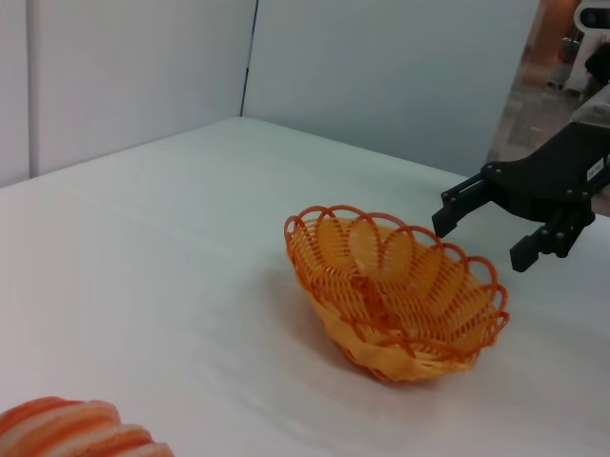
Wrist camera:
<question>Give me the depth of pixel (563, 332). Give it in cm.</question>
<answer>It's about 43.3 cm away.</answer>
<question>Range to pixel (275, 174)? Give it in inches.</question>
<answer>Pixel (275, 174) sits about 25.3 in away.</answer>
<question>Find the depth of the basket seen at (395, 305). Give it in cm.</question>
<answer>About 39.0 cm from the camera.</answer>
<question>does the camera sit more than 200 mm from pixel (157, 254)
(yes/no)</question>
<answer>yes</answer>
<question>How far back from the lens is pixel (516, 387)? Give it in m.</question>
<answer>About 0.358 m from the camera.</answer>
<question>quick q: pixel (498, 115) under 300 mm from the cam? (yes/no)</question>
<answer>no</answer>
